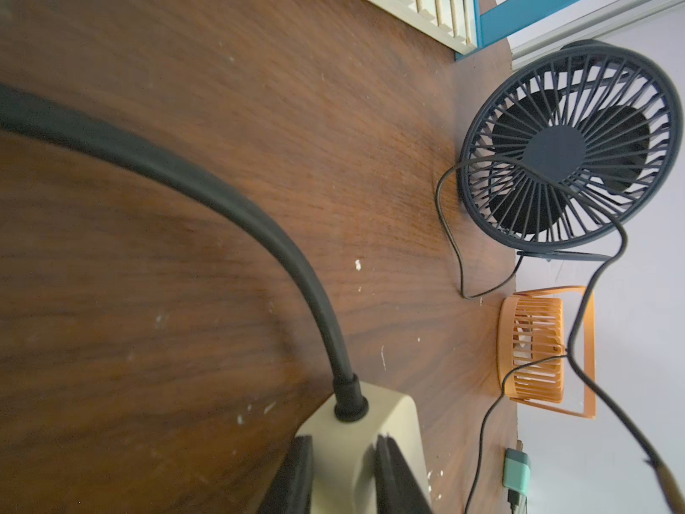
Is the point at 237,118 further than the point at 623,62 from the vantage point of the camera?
No

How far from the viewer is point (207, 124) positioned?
3.33 inches

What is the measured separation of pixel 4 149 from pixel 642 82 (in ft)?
1.030

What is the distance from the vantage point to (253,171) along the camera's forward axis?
9.6 cm

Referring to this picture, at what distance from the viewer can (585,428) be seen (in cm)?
47.1

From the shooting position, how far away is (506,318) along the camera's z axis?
366 millimetres

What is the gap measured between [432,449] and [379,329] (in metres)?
0.109

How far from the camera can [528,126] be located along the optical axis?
23.0 cm

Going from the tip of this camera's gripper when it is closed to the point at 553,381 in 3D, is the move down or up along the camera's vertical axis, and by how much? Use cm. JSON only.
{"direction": "down", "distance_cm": 8.1}

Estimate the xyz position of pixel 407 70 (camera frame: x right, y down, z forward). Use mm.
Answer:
(41, -110, 192)

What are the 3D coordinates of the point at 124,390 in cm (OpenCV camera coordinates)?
(-5.1, 2.9, 6.5)

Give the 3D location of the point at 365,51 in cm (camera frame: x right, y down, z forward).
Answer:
(1.2, -9.6, 15.3)

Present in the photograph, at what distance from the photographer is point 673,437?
1.352 feet

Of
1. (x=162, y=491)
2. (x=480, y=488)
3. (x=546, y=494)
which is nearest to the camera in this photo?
(x=162, y=491)

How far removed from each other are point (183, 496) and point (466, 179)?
0.262m

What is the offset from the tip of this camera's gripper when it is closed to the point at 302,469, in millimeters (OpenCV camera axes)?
(-10, -4, -19)

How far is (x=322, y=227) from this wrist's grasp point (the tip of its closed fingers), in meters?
0.073

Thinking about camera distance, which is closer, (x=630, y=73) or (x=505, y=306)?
(x=630, y=73)

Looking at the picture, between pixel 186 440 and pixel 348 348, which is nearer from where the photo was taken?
pixel 186 440

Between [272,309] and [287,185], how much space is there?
0.042m

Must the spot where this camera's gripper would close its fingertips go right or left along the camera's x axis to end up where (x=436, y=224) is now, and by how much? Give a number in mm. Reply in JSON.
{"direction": "right", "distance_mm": 70}

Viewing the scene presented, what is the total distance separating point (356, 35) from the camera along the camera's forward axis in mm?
147

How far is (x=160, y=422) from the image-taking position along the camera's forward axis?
7.0cm

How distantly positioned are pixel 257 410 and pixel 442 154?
21.6 cm

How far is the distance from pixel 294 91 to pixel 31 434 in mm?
115

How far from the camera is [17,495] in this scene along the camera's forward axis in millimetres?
51

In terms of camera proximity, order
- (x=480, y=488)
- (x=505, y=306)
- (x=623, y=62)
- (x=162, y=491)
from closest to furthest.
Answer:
(x=162, y=491)
(x=623, y=62)
(x=480, y=488)
(x=505, y=306)
